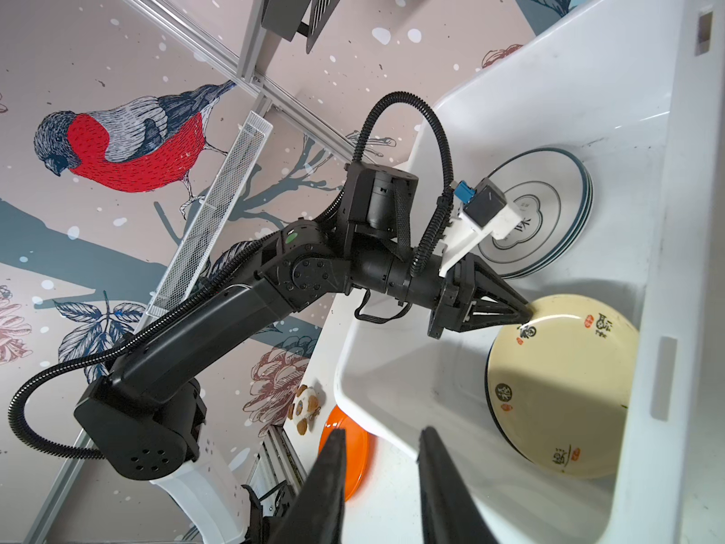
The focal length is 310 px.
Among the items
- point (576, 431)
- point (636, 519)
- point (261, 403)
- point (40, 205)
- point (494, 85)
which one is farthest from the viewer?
point (261, 403)

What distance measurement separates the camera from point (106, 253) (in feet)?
2.20

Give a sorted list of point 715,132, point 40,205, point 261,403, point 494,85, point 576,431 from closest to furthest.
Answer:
point 715,132 < point 576,431 < point 494,85 < point 40,205 < point 261,403

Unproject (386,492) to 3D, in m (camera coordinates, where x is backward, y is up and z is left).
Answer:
(-0.436, -0.293, -0.036)

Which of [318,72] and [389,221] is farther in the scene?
[318,72]

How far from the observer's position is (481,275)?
1.014 feet

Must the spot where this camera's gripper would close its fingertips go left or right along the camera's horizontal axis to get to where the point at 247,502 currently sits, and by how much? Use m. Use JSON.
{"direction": "left", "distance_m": 0.182}

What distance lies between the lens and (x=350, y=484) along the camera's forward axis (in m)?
0.49

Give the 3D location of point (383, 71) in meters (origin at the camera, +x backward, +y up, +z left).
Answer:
(-0.580, 0.361, -0.041)

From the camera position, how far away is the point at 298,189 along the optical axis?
0.84 meters

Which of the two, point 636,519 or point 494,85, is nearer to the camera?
point 636,519

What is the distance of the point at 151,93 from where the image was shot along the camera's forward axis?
681mm

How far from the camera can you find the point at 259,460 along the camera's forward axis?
0.81 metres

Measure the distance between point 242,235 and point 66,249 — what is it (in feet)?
1.06

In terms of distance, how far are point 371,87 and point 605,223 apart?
1.656 ft

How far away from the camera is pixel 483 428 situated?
34.9 centimetres

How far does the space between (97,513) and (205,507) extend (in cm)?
49.5

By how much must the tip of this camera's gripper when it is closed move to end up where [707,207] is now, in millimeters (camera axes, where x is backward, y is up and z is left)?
(-51, 80, -173)

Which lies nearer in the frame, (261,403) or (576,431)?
(576,431)

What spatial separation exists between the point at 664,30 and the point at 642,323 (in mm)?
271

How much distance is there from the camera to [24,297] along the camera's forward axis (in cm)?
62.2

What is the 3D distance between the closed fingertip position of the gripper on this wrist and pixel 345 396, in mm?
274

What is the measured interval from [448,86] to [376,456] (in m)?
0.60

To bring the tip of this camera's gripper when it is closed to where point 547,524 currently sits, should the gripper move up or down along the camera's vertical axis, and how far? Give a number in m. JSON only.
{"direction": "down", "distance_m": 0.093}

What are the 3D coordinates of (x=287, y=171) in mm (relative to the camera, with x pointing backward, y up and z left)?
(-824, 250, 195)

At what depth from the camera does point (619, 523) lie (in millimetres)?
133

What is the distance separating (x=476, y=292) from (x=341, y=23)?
504 mm
